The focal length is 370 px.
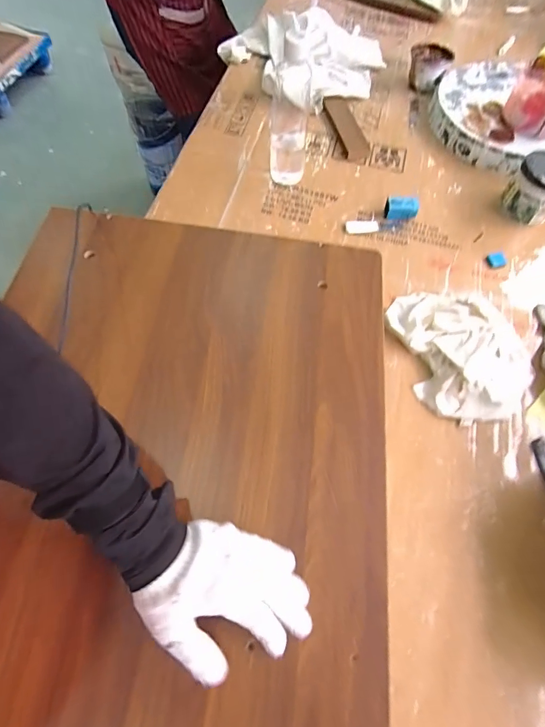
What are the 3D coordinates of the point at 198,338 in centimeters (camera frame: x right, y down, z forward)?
(-9.5, -3.0, 47.7)

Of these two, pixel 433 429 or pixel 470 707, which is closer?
pixel 470 707

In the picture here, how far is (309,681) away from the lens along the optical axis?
0.30 m

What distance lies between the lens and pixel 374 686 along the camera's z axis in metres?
0.31

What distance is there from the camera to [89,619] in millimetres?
312

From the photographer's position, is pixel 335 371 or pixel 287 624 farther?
pixel 335 371

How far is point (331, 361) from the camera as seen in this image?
47.7cm

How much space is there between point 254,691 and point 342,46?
104.2 cm

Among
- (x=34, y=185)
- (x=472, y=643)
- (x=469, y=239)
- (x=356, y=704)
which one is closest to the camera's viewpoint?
(x=356, y=704)

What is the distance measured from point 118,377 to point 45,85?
258.0 cm

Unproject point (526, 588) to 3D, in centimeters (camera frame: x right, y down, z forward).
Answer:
(26.5, 23.5, 36.2)

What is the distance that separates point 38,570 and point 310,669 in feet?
0.90

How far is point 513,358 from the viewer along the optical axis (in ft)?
1.55

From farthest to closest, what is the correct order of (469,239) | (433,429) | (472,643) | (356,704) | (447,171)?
1. (447,171)
2. (469,239)
3. (433,429)
4. (472,643)
5. (356,704)

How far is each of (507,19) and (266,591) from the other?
4.232 ft

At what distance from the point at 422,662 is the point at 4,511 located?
17.45 inches

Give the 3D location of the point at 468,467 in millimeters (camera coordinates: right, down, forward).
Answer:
(236, 127, 433)

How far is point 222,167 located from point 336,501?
22.88 inches

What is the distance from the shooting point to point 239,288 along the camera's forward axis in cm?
50.7

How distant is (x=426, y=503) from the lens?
40.8 centimetres

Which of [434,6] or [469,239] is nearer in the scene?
[469,239]

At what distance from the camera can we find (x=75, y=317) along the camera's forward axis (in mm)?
478

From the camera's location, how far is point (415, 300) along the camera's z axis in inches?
21.08
